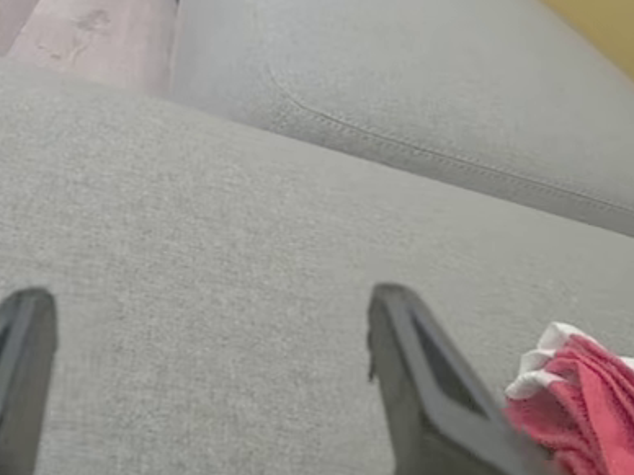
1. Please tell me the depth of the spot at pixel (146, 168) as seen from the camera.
It's about 0.359 m away.
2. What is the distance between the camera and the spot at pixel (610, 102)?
Approximately 0.884 m.
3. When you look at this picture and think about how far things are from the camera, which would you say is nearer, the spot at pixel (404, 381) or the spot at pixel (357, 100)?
Looks like the spot at pixel (404, 381).
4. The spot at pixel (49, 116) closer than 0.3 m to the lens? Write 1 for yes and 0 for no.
0
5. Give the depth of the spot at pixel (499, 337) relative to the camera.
The camera is 0.344 m from the spot at pixel (499, 337).
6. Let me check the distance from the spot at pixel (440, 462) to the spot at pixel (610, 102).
It's about 0.868 m.
